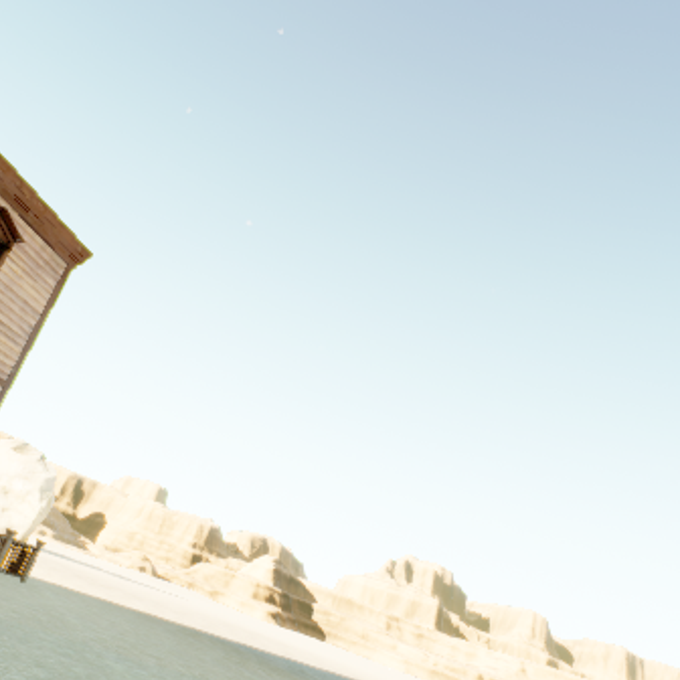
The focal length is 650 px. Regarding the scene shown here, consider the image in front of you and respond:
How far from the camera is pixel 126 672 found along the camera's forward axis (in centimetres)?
737

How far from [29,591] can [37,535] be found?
233 ft

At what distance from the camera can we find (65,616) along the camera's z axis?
35.6 ft

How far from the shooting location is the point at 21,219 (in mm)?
12788

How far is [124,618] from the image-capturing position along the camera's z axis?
14.6 meters

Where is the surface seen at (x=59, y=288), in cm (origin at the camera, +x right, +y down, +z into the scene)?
(-606, -100, 1392)

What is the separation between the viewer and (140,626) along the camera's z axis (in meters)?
14.1

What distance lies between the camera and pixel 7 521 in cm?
4388

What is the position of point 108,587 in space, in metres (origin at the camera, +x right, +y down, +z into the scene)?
(-9.97, 10.74, 26.18)

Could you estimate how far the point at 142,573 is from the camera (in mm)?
74453

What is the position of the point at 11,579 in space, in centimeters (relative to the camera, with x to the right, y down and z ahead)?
(-760, 558, 1400)

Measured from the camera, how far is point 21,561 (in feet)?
45.9

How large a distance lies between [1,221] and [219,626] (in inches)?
857

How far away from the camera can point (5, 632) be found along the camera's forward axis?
715 cm
